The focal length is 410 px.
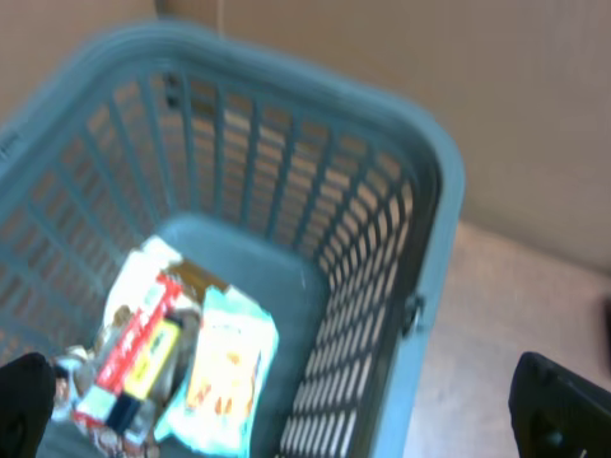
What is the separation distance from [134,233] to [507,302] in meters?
0.496

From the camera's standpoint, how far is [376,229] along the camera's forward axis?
36.8 centimetres

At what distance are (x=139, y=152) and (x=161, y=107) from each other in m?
0.053

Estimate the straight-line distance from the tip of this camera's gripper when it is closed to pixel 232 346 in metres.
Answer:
0.253

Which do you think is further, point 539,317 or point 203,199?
point 539,317

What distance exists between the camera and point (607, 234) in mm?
570

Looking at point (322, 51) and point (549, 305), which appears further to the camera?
point (549, 305)

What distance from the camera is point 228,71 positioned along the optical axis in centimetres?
32.7

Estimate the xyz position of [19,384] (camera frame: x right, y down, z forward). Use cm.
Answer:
(-5.8, 3.2, 7.9)

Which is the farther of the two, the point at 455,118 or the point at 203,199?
the point at 455,118

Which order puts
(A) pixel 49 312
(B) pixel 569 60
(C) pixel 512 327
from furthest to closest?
1. (C) pixel 512 327
2. (B) pixel 569 60
3. (A) pixel 49 312

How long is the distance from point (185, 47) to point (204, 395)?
274 mm

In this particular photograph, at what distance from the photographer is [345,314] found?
376mm

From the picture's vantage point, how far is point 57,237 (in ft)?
1.087

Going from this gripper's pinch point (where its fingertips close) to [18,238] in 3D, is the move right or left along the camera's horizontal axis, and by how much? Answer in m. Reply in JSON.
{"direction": "left", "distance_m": 0.204}

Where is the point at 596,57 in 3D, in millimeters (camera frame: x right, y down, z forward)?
(273, -161, 409)

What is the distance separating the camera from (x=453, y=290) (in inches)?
22.88

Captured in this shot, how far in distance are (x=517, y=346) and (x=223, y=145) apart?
17.86 inches

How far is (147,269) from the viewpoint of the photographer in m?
0.456

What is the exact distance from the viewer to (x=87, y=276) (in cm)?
39.1

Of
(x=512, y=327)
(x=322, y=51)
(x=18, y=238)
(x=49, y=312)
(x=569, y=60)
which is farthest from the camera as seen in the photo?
(x=512, y=327)

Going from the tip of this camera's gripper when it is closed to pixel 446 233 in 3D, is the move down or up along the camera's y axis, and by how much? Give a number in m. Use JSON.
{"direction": "up", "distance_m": 0.031}

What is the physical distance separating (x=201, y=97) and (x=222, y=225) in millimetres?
200

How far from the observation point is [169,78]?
0.342m

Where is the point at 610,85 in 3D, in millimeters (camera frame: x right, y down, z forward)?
(296, -140, 424)

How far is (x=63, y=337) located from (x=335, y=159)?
0.310 meters

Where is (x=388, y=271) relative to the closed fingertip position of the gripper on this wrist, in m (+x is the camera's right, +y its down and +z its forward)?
(0.069, -0.003, 0.216)
